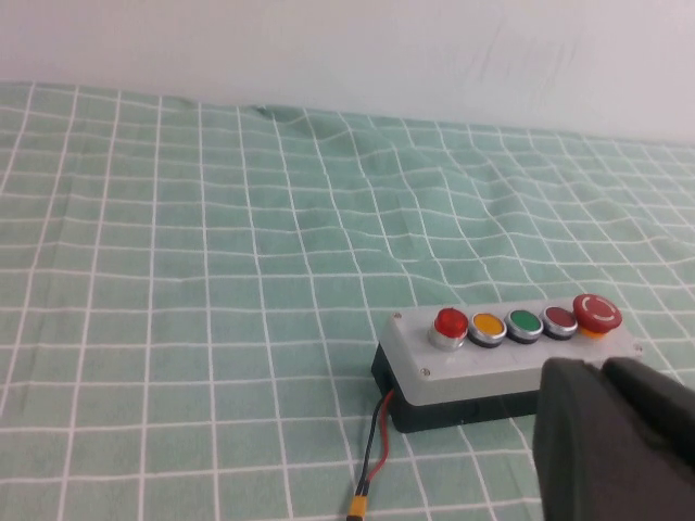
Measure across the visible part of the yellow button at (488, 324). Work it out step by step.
Real size ≈ 2.3 cm
Endpoints: (475, 324), (503, 324)
Size in the image = 503 - 475 = 28 px
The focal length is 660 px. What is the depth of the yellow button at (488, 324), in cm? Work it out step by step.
Depth = focal length × real size / size in the image = 660 × 2.3 / 28 = 54.2 cm
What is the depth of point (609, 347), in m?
0.52
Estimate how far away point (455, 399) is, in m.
0.48
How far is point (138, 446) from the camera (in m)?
0.46
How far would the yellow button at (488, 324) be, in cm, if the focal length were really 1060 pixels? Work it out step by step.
Depth = focal length × real size / size in the image = 1060 × 2.3 / 28 = 87.1 cm
